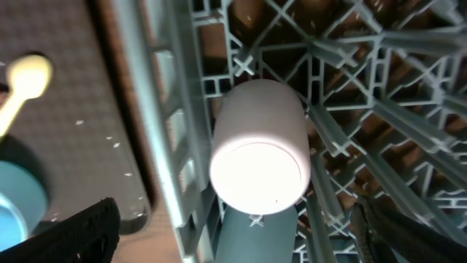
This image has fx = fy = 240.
Should the camera swing left or right to bring the small light blue cup at pixel x=23, y=196 toward the centre of the view?
Answer: Left.
Trimming the picture strip by strip from its top, does the yellow spoon at pixel x=30, y=69 survive longer than the small light blue cup at pixel x=23, y=196?
Answer: No.
If the yellow spoon at pixel x=30, y=69 switched sides relative to the gripper, would it end up on the camera's left?
Answer: No.
